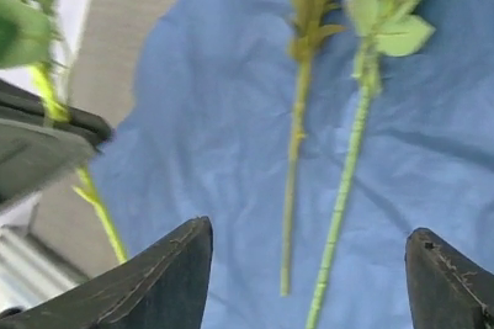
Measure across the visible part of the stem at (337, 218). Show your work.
Physical span ≈ 23.0 cm
Endpoints: (318, 319), (372, 38)
Span in the image = sqrt((372 - 318)^2 + (319 - 38)^2) = 286 px
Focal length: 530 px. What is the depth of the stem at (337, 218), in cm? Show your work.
Depth = focal length * physical span / span in the image = 530 * 23.0 / 286 = 42.6 cm
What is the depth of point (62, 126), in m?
0.260
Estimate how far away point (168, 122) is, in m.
0.563
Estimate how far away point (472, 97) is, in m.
0.348
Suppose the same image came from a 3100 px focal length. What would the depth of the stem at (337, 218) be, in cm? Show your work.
Depth = focal length * physical span / span in the image = 3100 * 23.0 / 286 = 249.3 cm
